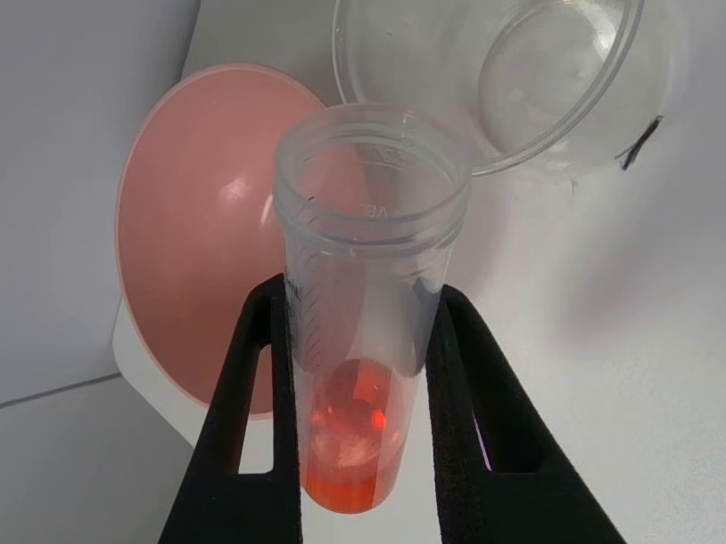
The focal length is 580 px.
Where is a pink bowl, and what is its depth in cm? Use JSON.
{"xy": [197, 226], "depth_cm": 31.0}
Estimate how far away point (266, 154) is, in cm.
29.0
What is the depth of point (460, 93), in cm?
24.3
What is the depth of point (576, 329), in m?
0.242
